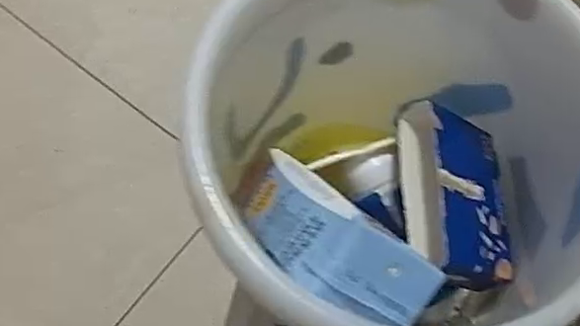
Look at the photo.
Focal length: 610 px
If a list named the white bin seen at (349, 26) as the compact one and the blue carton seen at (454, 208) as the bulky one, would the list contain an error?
yes
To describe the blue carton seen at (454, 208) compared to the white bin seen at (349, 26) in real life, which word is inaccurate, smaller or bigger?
bigger
